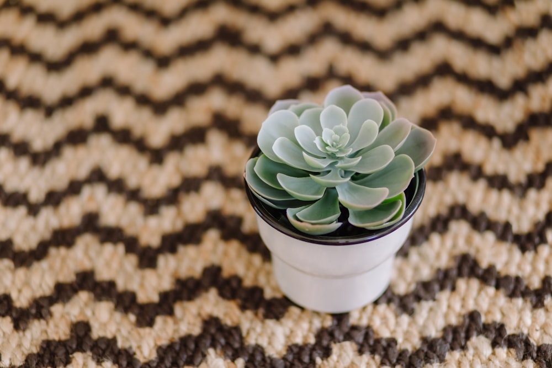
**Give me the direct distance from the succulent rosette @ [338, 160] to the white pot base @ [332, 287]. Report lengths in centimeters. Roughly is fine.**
8 centimetres

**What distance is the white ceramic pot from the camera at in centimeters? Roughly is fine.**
45 centimetres

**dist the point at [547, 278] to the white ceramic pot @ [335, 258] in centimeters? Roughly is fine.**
14 centimetres

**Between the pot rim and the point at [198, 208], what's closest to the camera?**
The pot rim

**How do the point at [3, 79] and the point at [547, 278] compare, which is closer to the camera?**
The point at [547, 278]

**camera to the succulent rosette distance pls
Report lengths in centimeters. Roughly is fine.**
45 centimetres

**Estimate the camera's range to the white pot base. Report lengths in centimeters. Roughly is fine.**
48 centimetres

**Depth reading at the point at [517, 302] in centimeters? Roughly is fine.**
50 centimetres

